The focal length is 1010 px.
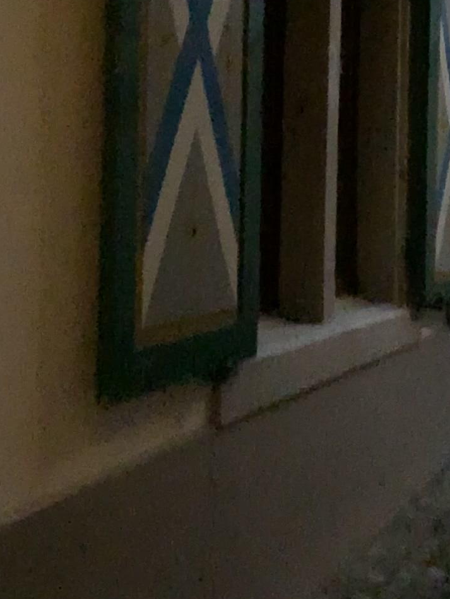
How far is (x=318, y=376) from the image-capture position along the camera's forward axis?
10.7 feet

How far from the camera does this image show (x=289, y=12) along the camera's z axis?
3430 mm

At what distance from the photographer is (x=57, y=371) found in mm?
2030

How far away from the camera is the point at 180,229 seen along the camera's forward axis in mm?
2342

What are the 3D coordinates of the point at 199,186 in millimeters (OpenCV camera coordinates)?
(-60, -269, 2394)

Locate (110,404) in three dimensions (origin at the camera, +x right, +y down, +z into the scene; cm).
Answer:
(-25, 23, 221)

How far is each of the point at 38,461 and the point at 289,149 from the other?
5.89 feet

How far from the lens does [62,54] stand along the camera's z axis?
1.97 m

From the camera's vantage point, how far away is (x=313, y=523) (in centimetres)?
329

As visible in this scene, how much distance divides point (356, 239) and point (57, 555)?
8.17 ft

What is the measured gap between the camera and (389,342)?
388 centimetres

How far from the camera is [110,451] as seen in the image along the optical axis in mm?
2222

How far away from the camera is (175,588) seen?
2.48 m

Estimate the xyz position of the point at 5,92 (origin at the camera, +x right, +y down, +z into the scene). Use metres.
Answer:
(-0.40, -0.38, 1.82)
